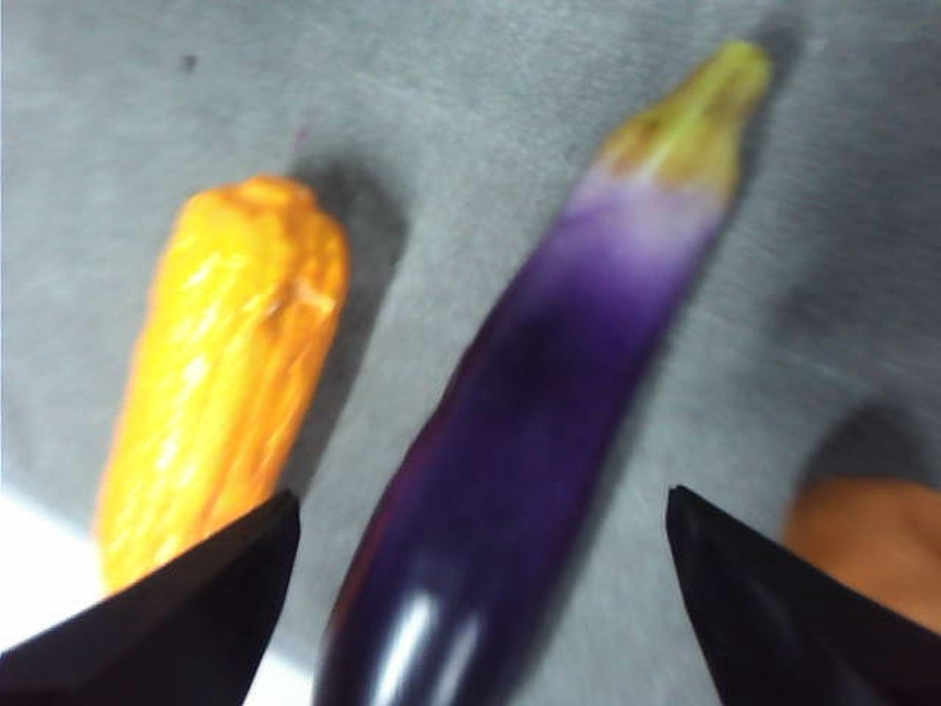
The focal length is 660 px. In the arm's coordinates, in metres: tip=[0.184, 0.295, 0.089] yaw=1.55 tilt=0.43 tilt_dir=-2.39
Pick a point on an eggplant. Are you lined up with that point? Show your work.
Eggplant: pixel (478, 518)
Spot straight below the gripper: (529, 468)
Offset right in the picture ≈ -0.010 m
Offset up in the picture ≈ -0.010 m
Picture right, in the arm's axes = (cos(yaw), sin(yaw)) = (cos(1.55), sin(1.55)) = (0.021, 1.000)
Picture up, in the arm's axes = (-sin(yaw), cos(yaw)) = (-1.000, 0.021)
Move = offset right · picture right + offset up · picture up = -0.010 · (0.021, 1.000) + (-0.010) · (-1.000, 0.021) = (0.010, -0.010) m
Goal = tip + move = (0.184, 0.295) + (0.010, -0.010) = (0.194, 0.285) m
Length of the move = √(0.010² + (-0.010)²) = 0.014 m
Lined up (within 0.02 m)? 0.014 < 0.02, so yes
